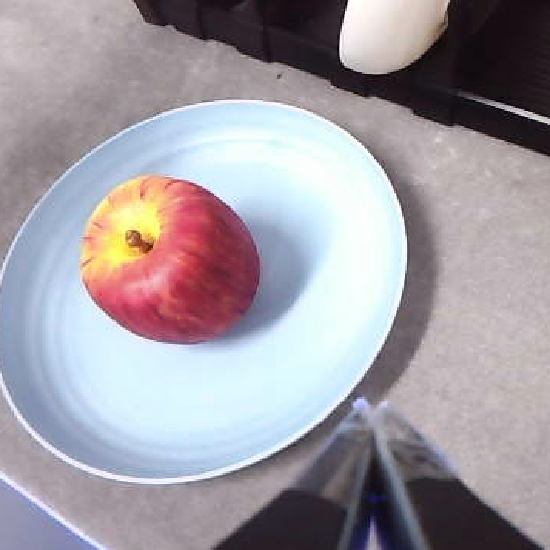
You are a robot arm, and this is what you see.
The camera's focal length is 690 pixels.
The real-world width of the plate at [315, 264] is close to 7.8 inches.
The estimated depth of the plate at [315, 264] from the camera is 13.4 inches.
